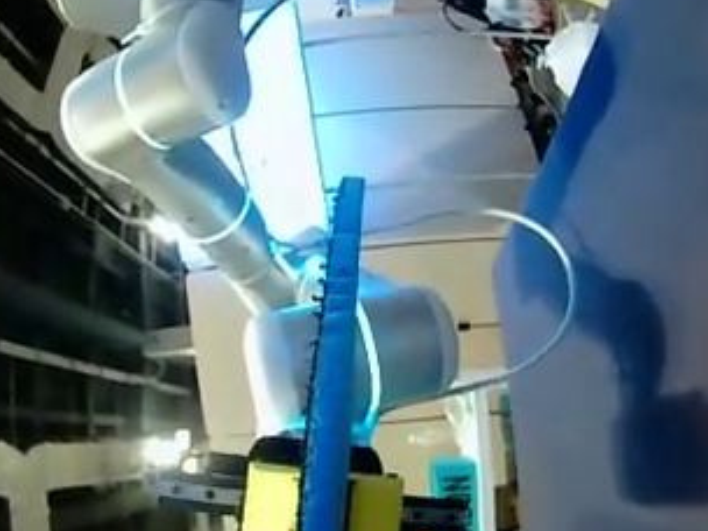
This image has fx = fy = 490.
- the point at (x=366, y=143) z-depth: 2.5 metres
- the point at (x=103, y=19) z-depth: 0.6 metres
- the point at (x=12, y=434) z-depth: 3.2 metres
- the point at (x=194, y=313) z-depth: 2.3 metres
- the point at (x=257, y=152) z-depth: 2.0 metres
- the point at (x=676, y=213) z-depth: 0.4 metres
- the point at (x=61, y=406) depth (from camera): 3.8 metres
